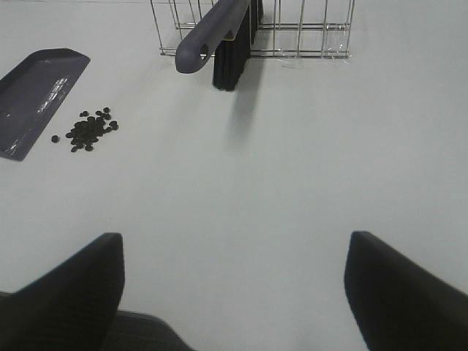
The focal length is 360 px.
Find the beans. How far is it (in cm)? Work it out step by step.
Location: (90, 131)
Opposite edges: (72, 143), (108, 112)
Apparent size = sqrt((108 - 72)^2 + (143 - 112)^2) = 48 px
Physical size: about 6.6 cm
Distance = focal length * physical size / apparent size = 360 * 6.6 / 48 = 49.5 cm
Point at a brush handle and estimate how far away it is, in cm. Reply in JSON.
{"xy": [211, 33], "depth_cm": 37.6}
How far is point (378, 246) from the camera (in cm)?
10.5
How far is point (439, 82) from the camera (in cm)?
50.7
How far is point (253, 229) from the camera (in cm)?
38.3
